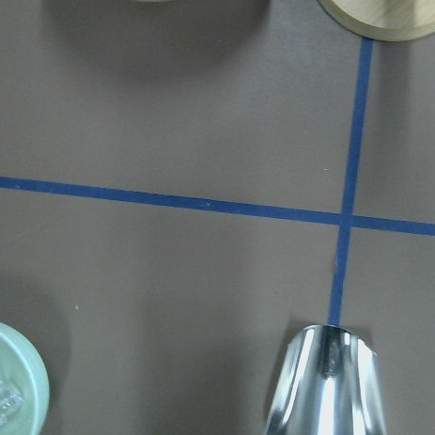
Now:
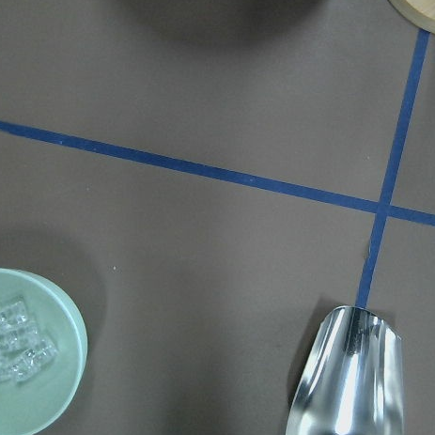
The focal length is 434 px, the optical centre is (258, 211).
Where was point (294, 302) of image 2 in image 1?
[264, 327]
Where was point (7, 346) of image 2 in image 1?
out of view
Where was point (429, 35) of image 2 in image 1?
[373, 41]
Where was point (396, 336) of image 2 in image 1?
[371, 352]
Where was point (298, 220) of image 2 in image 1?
[259, 240]
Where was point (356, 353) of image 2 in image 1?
[331, 374]
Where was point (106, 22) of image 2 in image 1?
[54, 64]
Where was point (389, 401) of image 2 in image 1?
[370, 423]
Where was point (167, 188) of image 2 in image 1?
[124, 220]
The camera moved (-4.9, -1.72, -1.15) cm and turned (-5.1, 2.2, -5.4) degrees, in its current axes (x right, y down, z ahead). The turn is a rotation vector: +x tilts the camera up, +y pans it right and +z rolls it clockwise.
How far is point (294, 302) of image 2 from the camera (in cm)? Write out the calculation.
Same point in image 1: (264, 327)
Lens distortion: small
Without the rotation = (264, 327) rotated by (5.1, -2.2, 5.4) degrees = (238, 286)
Parallax in x = 238 − 294 = -56 px
Pixels from centre = 238 − 258 = -20 px
Depth = (focal length × move right − pixels from centre × move ahead) / parallax = (434 × (-4.9) − (-20) × (-1.15)) / (-56) = (-2126.6 − 23) / (-56) = -2149.6 / (-56) = 38.4 cm
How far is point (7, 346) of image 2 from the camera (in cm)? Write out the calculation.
Same point in image 1: out of view, so can't triangulate
Depth by eye ≈ 38.0 cm
